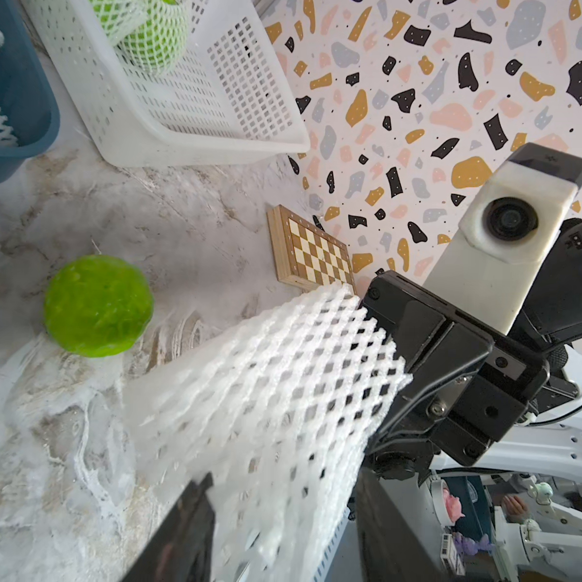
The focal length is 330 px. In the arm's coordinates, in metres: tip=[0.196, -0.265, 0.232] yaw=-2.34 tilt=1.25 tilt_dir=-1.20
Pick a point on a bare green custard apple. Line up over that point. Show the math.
Bare green custard apple: at (97, 305)
Where the gripper would land: (22, 512)
Gap right in the image ≈ -0.018 m (measured in the arm's xy plane; from this camera angle, the point appears right of the landing spot)
Gap up in the image ≈ 0.112 m
Image right, in the arm's axes = (cos(yaw), sin(yaw)) = (cos(-2.34), sin(-2.34)) = (-0.696, -0.718)
Image up, in the arm's axes = (-sin(yaw), cos(yaw)) = (0.718, -0.696)
Move = gap right · image right + gap up · image up = -0.018 · (-0.696, -0.718) + 0.112 · (0.718, -0.696) = (0.093, -0.065) m
Target = tip + move = (0.196, -0.265) + (0.093, -0.065) = (0.289, -0.330) m
Distance to move = √(0.093² + (-0.065)²) = 0.113 m
Lined up before moving (within 0.02 m)? 0.113 ≥ 0.02, so no
